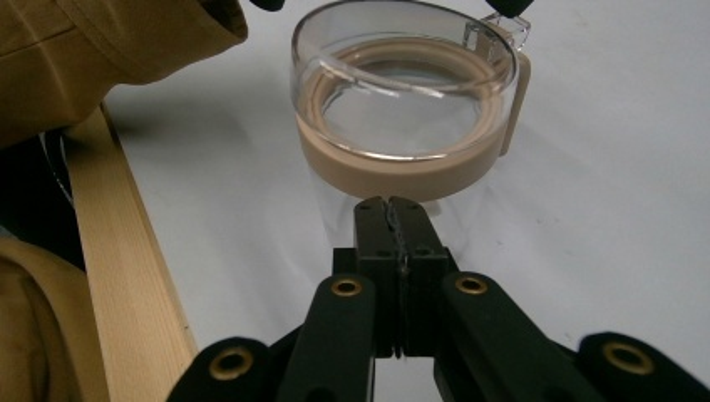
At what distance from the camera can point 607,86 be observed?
0.268 metres

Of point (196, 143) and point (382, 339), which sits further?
point (196, 143)

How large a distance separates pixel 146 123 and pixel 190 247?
5.14 inches

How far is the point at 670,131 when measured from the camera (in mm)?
237

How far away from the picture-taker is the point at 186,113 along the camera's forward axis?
285 mm

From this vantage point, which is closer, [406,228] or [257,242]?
[406,228]

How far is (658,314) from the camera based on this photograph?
171 millimetres

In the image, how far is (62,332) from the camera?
189 mm

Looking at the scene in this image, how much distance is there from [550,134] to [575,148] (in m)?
0.018

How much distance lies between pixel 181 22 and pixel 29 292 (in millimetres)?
174

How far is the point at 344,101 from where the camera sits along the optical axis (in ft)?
0.451

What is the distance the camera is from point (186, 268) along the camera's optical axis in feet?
0.667

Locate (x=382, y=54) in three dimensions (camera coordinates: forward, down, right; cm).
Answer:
(15.5, -6.2, 1.2)

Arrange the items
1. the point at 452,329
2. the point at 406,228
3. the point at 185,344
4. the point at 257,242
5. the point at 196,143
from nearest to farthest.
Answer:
the point at 452,329 → the point at 406,228 → the point at 185,344 → the point at 257,242 → the point at 196,143

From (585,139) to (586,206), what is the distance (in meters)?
0.056

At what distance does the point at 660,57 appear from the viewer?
28.3cm

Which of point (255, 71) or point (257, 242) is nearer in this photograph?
point (257, 242)

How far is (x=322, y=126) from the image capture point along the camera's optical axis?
13.1 cm

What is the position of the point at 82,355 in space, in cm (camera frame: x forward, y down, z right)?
(18.2, 7.8, -13.7)

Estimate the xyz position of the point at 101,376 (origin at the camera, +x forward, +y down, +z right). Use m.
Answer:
(0.178, 0.087, -0.125)

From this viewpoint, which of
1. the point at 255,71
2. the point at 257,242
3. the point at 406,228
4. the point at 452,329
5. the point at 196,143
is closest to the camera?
the point at 452,329

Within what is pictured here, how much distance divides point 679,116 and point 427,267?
0.275 meters

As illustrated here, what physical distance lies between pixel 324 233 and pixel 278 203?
0.037m
